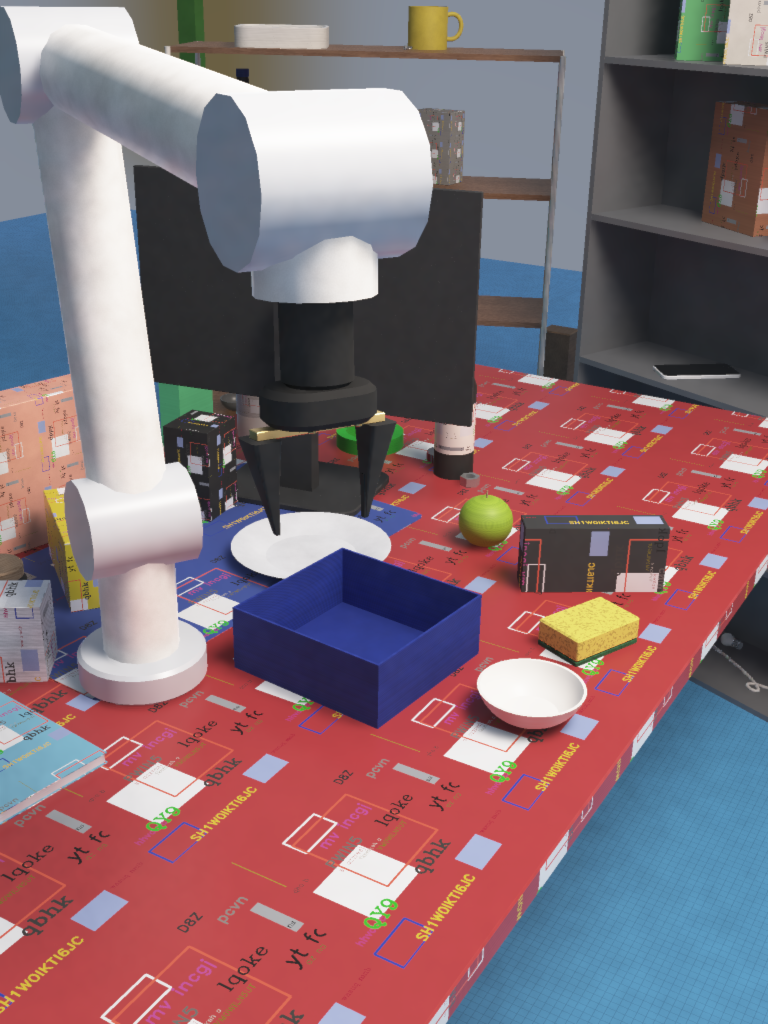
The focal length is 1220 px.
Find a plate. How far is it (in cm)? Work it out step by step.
Pixel: (305, 541)
Opposite edges: (233, 555), (380, 528)
Size in pixels = sqrt((380 - 233)**2 + (555 - 528)**2) = 149 px
True size ~ 20.2 cm
Distance = focal length * true size / size in pixels = 1220 * 20.2 / 149 = 165.4 cm
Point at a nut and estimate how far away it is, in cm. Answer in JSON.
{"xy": [469, 480], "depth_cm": 178.4}
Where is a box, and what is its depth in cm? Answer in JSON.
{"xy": [205, 457], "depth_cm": 162.1}
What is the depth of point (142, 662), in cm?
124.8
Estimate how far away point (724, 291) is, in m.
2.438
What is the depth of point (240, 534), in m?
1.582
